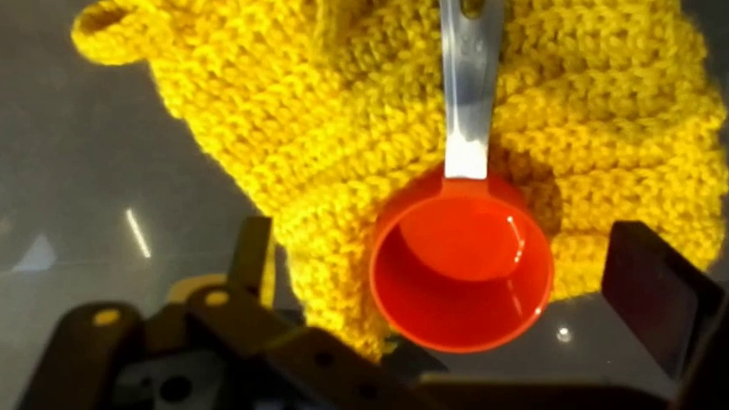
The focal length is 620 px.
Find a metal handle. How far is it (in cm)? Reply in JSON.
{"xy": [468, 35], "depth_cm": 18.9}
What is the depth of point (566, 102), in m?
0.20
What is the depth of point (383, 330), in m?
0.27
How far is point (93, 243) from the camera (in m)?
0.30
